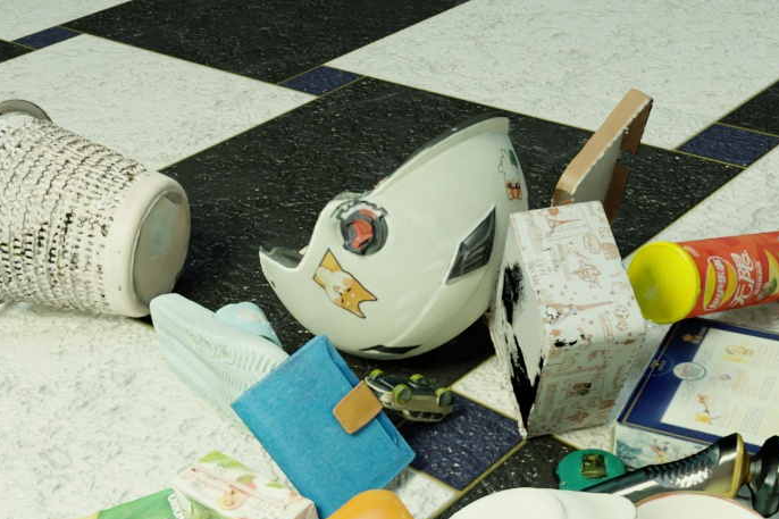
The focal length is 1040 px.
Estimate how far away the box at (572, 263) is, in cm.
88.4
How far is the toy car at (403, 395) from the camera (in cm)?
90.2
